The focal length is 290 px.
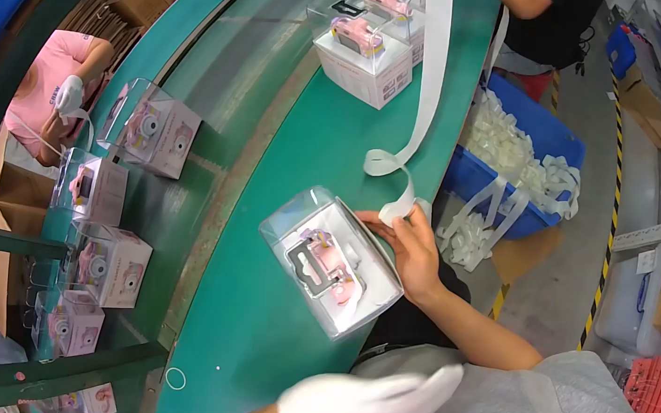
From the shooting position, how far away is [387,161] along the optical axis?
42.8 cm

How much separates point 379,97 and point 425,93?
0.346 ft

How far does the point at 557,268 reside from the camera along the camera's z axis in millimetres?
937

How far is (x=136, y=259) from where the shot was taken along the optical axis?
19.01 inches

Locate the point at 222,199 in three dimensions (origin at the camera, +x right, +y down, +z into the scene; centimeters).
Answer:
(-20.0, -1.6, 50.7)

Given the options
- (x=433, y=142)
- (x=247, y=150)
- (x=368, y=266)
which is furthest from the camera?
(x=247, y=150)

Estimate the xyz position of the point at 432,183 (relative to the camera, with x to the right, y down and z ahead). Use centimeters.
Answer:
(16.2, -3.8, 44.0)

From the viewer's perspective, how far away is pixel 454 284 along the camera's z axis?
51.1cm

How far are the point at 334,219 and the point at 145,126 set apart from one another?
1.348ft

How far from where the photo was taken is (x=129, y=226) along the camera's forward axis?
1.857 feet

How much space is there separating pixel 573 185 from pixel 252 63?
1.087 meters

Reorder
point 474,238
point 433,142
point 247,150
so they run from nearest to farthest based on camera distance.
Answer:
point 433,142 → point 247,150 → point 474,238

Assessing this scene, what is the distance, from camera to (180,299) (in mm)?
475

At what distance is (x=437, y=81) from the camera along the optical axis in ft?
1.168

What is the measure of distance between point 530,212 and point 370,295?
30.08 inches

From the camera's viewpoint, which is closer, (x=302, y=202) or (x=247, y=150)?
(x=302, y=202)

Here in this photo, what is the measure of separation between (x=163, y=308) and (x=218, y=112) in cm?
45.2

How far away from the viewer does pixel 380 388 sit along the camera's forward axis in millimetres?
183

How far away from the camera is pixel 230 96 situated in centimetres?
62.5

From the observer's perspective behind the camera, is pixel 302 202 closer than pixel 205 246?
Yes

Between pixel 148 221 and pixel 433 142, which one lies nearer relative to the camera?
pixel 433 142

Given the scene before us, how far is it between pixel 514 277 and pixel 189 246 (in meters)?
1.194

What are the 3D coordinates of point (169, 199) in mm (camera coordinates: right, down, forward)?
(-339, -22, 542)
